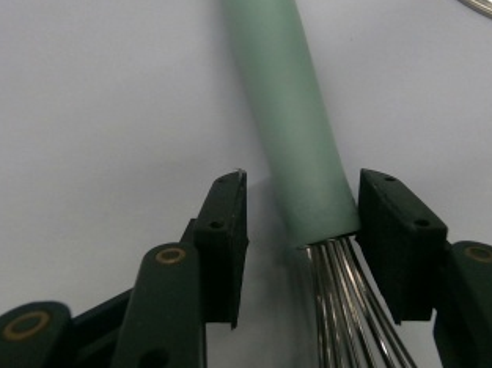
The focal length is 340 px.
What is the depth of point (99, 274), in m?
0.113
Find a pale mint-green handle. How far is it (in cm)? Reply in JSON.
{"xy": [271, 49], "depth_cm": 9.1}
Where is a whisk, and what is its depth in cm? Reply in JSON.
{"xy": [307, 158], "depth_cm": 8.8}
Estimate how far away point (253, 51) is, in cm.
9.3
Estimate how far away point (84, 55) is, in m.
0.125
